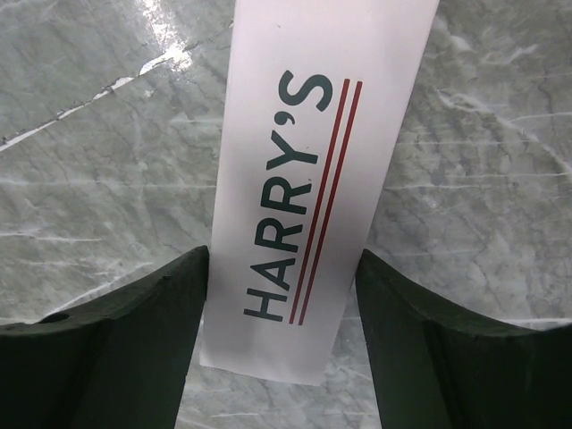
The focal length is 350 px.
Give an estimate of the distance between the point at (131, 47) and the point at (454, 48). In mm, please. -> 124 mm
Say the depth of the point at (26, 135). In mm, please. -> 152 mm
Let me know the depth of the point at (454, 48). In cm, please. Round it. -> 13 cm
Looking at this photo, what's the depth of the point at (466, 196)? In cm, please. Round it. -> 15 cm
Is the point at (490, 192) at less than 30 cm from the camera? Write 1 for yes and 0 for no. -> 1
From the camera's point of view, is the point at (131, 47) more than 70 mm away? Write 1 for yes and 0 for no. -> 1
